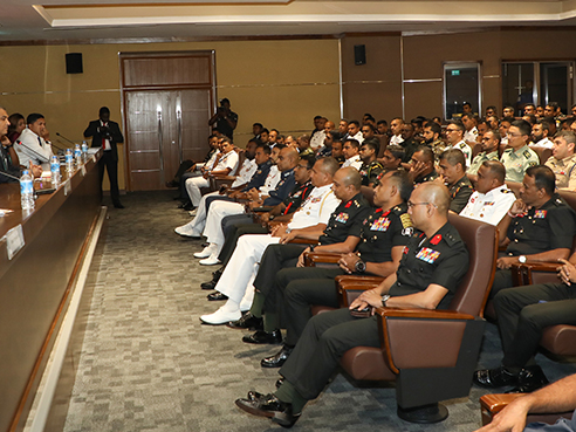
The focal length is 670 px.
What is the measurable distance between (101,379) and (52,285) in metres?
0.75

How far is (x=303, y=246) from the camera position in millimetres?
4568

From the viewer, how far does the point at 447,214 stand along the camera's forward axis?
3319 millimetres

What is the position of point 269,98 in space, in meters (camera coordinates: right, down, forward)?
(-0.37, -2.43, 13.75)

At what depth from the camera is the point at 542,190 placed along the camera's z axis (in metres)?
3.96

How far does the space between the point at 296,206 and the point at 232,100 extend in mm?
8518

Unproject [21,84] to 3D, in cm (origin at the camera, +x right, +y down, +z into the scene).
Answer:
(-518, -255, 1287)

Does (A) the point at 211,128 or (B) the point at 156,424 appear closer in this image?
(B) the point at 156,424

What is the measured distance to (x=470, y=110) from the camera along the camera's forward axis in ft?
41.8

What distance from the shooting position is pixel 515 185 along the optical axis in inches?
184

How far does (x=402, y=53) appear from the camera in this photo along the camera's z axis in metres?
13.9

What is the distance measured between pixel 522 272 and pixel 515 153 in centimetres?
262

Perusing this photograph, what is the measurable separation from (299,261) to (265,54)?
33.1 ft

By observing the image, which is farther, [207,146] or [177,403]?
[207,146]

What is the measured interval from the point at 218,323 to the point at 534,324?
2.23m

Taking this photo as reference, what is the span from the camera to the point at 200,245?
7.51 metres

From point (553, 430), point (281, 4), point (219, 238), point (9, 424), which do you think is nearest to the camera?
point (553, 430)

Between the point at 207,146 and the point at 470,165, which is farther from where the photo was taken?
the point at 207,146

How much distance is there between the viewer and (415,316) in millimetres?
2952

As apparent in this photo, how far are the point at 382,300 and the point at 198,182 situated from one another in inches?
257

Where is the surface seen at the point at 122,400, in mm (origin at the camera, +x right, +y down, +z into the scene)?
(-851, 945, 3523)

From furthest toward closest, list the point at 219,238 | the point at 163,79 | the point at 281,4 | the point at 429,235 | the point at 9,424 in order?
the point at 163,79 > the point at 281,4 > the point at 219,238 > the point at 429,235 > the point at 9,424

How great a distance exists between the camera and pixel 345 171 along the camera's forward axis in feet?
14.0
